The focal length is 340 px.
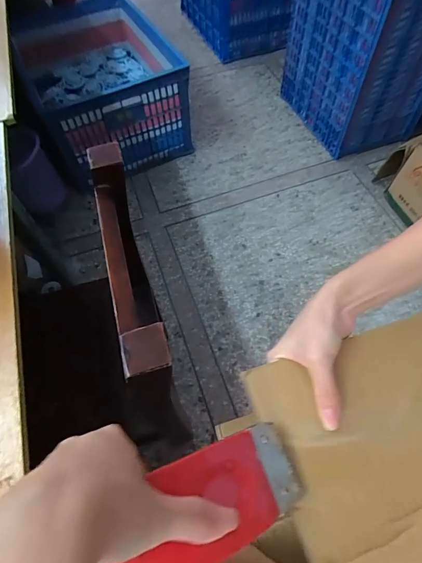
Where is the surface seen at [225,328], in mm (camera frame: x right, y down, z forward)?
(53, 171, 1240)

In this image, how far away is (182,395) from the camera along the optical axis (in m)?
1.112

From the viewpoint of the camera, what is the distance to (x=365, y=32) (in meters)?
1.256

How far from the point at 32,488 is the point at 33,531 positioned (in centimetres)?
1.7

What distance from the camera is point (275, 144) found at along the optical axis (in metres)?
1.754

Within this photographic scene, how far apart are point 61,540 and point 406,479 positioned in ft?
0.916

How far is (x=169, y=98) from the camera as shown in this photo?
1.392m

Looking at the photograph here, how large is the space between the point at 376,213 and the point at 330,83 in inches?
25.10

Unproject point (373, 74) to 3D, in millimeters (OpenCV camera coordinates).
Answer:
(662, -839, 1363)

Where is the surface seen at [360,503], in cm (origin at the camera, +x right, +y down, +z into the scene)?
(11.5, 17.2, 26.2)

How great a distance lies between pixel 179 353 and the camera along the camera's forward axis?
1201 millimetres

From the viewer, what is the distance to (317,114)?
5.604 feet

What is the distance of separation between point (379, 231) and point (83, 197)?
1.317 m

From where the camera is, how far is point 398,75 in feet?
4.674

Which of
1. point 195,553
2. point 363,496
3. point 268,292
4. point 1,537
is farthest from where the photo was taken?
point 268,292

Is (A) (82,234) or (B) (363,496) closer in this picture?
(B) (363,496)

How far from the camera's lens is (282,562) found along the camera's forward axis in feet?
0.775

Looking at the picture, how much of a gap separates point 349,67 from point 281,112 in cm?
52.2

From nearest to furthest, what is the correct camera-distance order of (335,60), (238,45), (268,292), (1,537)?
(1,537) < (268,292) < (335,60) < (238,45)

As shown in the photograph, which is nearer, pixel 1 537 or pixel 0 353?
pixel 1 537

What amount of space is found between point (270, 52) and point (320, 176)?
115.9 cm

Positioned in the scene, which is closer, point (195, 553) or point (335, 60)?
point (195, 553)

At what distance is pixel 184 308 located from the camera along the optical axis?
1.279 m
